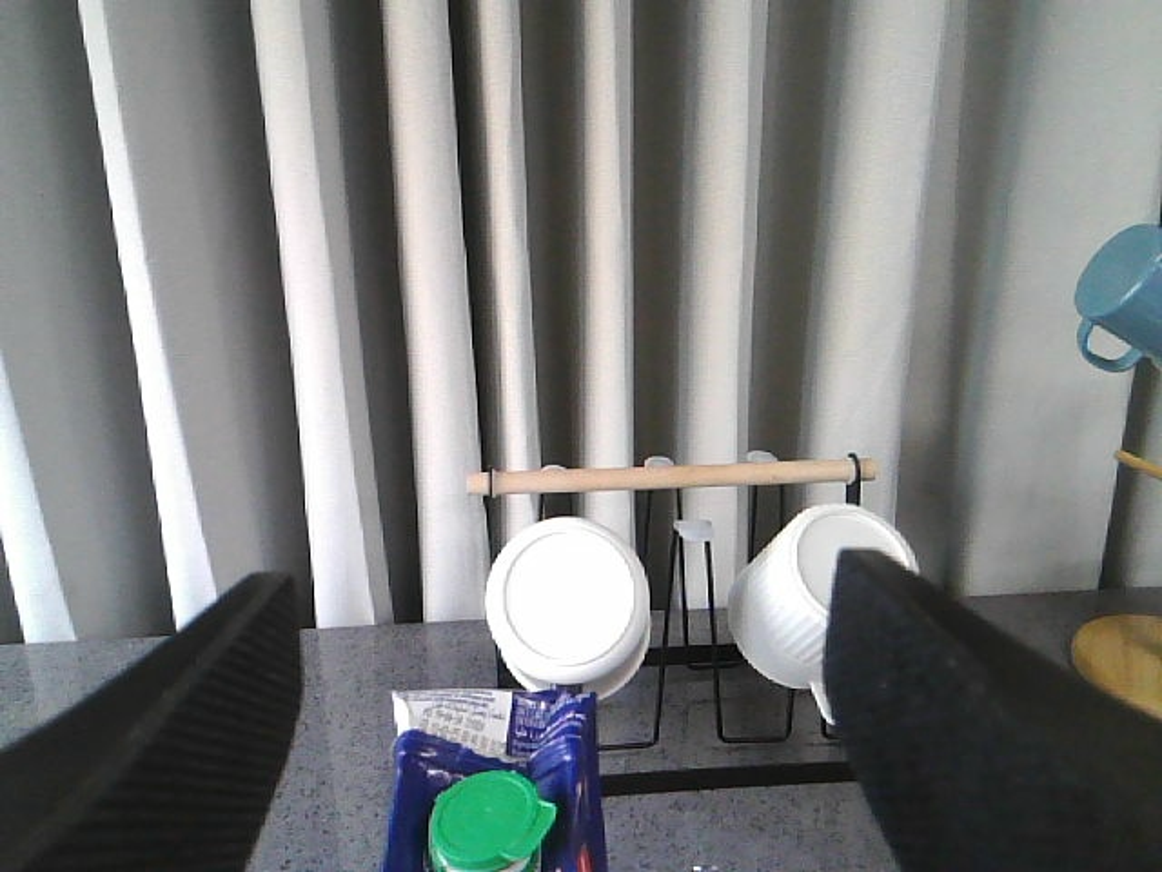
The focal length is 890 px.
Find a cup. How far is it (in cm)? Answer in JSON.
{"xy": [781, 598], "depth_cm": 47.7}
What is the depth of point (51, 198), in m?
0.618
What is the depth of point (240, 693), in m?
0.090
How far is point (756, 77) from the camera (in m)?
0.576
